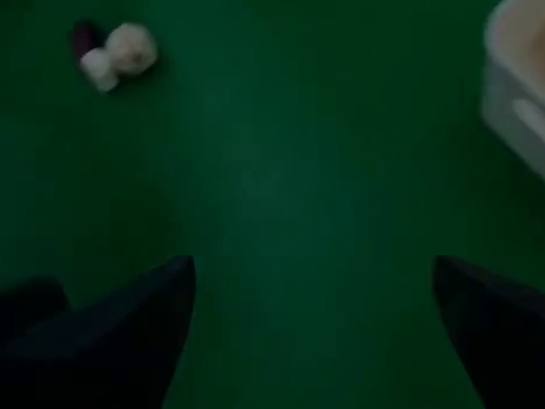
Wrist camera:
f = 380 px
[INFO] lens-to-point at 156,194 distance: 12.9 inches
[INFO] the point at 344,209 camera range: 10.8 inches
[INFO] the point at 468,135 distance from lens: 10.1 inches
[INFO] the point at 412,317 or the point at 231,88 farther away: the point at 231,88
